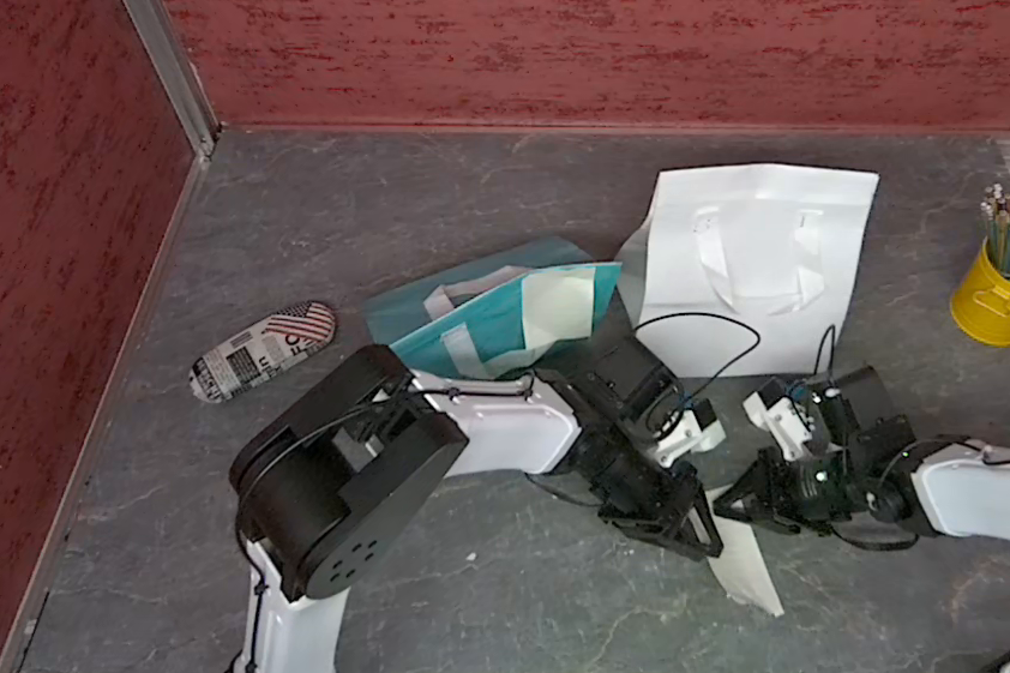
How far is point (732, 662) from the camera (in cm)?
80.6
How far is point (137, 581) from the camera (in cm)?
84.4
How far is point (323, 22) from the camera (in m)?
1.123
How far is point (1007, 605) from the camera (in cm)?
84.3
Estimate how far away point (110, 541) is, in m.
0.873
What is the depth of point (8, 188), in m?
0.850
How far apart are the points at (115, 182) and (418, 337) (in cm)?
52.8
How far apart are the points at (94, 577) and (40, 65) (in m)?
0.518
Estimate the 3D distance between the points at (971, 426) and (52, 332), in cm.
99.9
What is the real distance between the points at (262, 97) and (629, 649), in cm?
86.6
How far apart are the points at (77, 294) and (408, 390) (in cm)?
61.1
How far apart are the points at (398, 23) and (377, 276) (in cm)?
32.7
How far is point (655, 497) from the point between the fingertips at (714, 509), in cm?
12.5
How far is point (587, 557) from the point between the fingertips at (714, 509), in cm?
13.8
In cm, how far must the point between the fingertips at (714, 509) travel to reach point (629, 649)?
16.0
